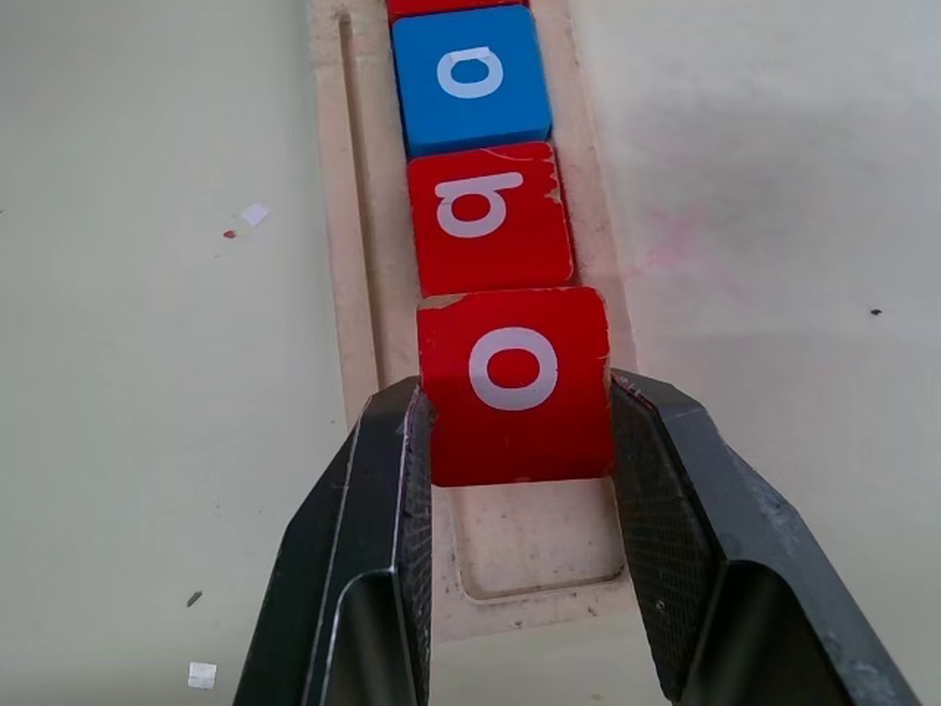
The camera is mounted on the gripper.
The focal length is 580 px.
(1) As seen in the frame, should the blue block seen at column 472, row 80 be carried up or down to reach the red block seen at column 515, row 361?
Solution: Down.
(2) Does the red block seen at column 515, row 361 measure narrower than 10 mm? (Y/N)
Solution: N.
